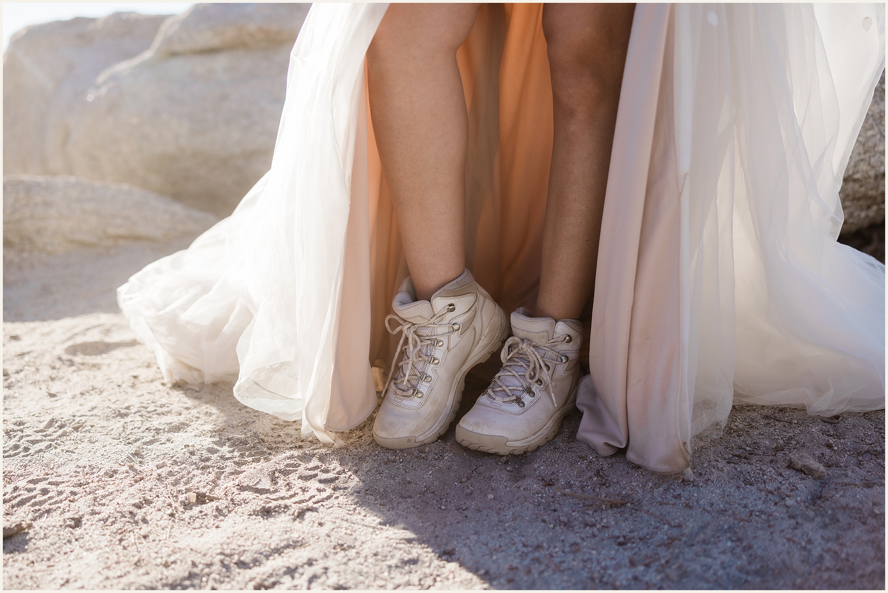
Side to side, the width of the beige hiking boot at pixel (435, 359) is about 11.6 centimetres.
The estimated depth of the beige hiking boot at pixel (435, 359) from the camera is 92.3 centimetres.
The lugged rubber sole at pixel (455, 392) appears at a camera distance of 94.7 centimetres.
